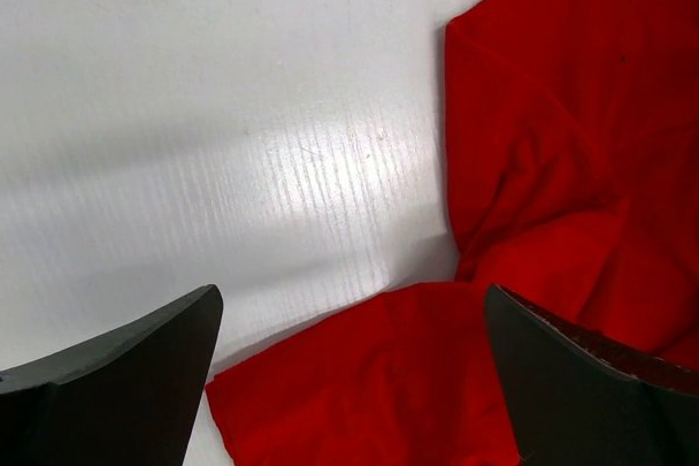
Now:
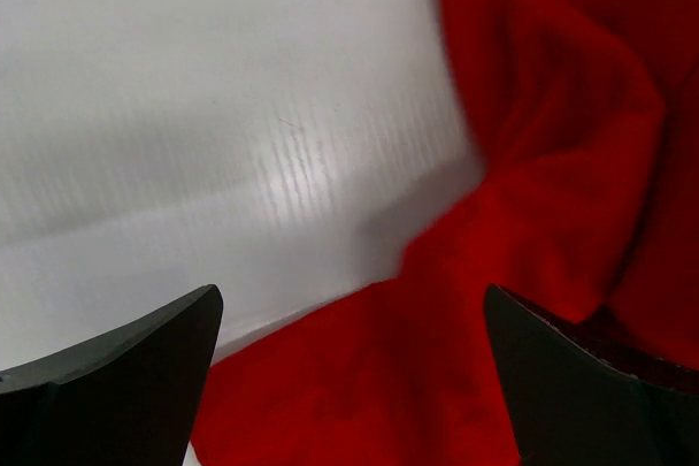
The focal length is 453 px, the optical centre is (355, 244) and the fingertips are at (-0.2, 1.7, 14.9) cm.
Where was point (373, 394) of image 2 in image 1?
[382, 391]
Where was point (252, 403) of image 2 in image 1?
[272, 397]
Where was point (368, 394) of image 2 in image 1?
[378, 391]
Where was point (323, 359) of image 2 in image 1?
[337, 359]
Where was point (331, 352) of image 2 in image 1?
[344, 353]
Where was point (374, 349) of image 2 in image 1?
[383, 351]
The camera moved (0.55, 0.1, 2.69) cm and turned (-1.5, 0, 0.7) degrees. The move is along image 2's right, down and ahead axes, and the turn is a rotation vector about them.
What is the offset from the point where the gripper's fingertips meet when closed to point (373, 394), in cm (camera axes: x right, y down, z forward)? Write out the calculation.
In image 1: (382, 391)
Lens distortion: small
Without the rotation = (382, 391) rotated by (1.5, 0, -0.7) degrees = (383, 378)
Shift in y = 378 − 394 = -16 px
Pixels from centre = 378 − 244 = 134 px
Depth = (focal length × move down − pixels from centre × move ahead) ÷ shift = (453 × 0.1 − 134 × 2.69) ÷ (-16) = (45.3 − 360.46) ÷ (-16) = -315.16 ÷ (-16) = 19.7 cm
Right of the camera = (x − centre x) × depth ÷ focal length = (373 − 355) × 19.7 ÷ 453 = 0.8 cm
Down from the camera = (y − centre y) × depth ÷ focal length = (394 − 244) × 19.7 ÷ 453 = 6.5 cm
Offset = (right, down, depth) − fingertips = (0.8, 6.5, 19.7) − (-0.2, 1.7, 14.9) = (1.0, 4.8, 4.8) cm
Would the fingertips close on that exact spot? no
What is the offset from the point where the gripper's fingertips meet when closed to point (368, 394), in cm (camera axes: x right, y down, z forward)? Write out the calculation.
In image 1: (378, 391)
Lens distortion: small
Without the rotation = (378, 391) rotated by (1.5, 0, -0.7) degrees = (380, 378)
Shift in y = 378 − 394 = -16 px
Pixels from centre = 378 − 244 = 134 px
Depth = (focal length × move down − pixels from centre × move ahead) ÷ shift = (453 × 0.1 − 134 × 2.69) ÷ (-16) = (45.3 − 360.46) ÷ (-16) = -315.16 ÷ (-16) = 19.7 cm
Right of the camera = (x − centre x) × depth ÷ focal length = (368 − 355) × 19.7 ÷ 453 = 0.6 cm
Down from the camera = (y − centre y) × depth ÷ focal length = (394 − 244) × 19.7 ÷ 453 = 6.5 cm
Offset = (right, down, depth) − fingertips = (0.6, 6.5, 19.7) − (-0.2, 1.7, 14.9) = (0.8, 4.8, 4.8) cm
Would the fingertips close on that exact spot? no
